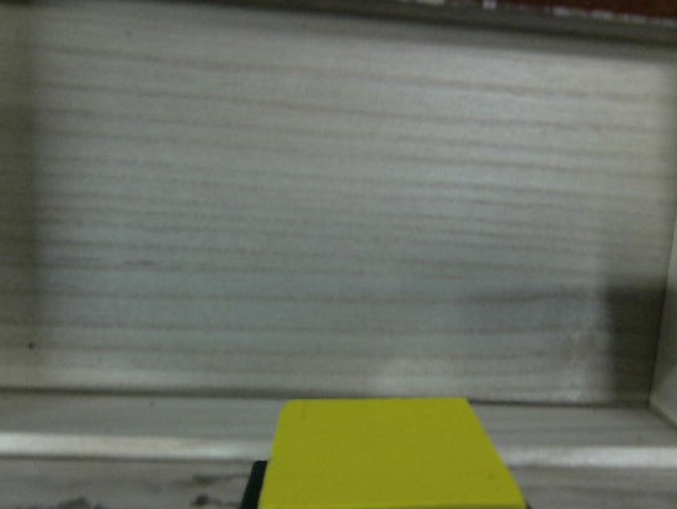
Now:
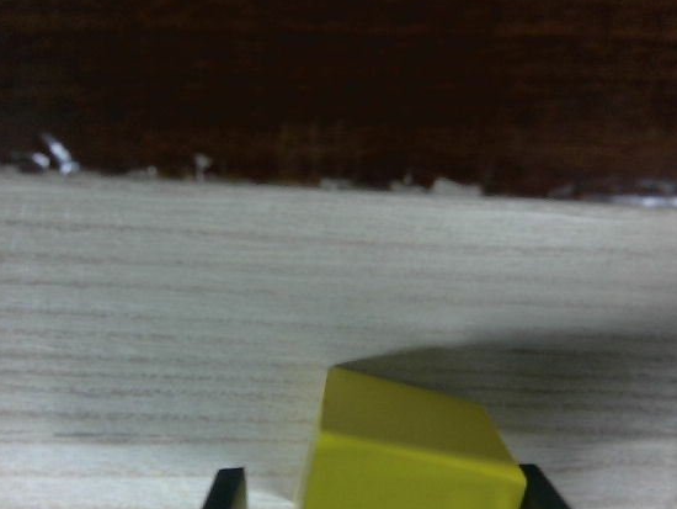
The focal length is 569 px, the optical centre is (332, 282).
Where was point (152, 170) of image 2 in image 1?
[236, 6]
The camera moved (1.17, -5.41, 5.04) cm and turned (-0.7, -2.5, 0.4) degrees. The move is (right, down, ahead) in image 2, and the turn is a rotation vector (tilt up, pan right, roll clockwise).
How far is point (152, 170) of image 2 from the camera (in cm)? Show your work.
In image 1: (236, 6)
Lens distortion: small
Corrected for the turn = (236, 6) rotated by (0.7, 2.5, -0.4) degrees = (259, 0)
Parallax in y = 0 - 170 = -170 px
Pixels from centre = 0 - 282 = -282 px
Depth = (focal length * move down - pixels from centre * move ahead) / parallax = (569 * (-5.41) - (-282) * 5.04) / (-170) = (-3078.29 - (-1421.28)) / (-170) = -1657.01 / (-170) = 9.7 cm
